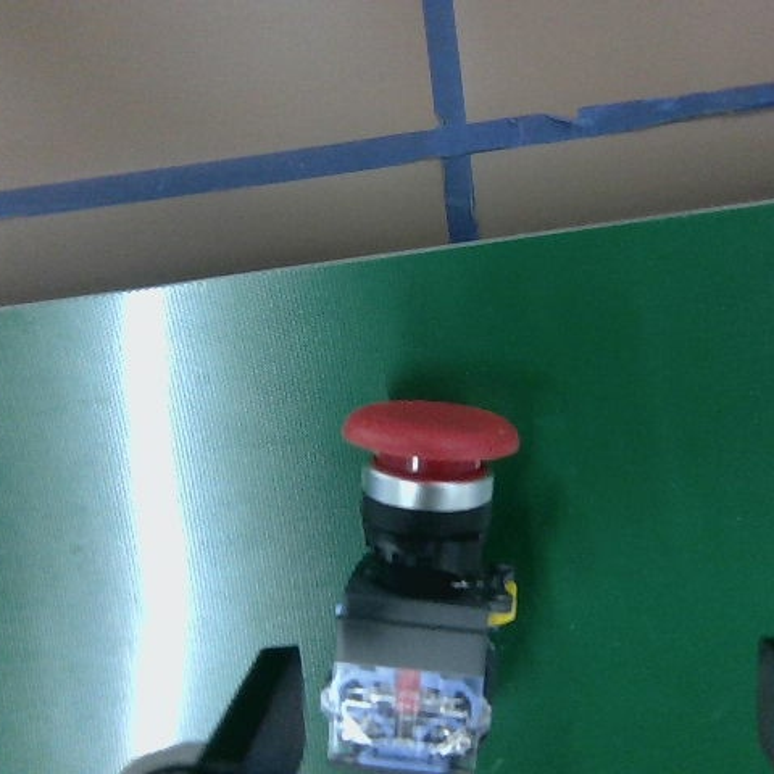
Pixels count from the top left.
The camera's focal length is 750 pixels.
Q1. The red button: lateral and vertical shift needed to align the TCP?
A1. Left 0.022 meters and up 0.046 meters

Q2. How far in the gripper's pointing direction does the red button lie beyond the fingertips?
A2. 0.006 meters

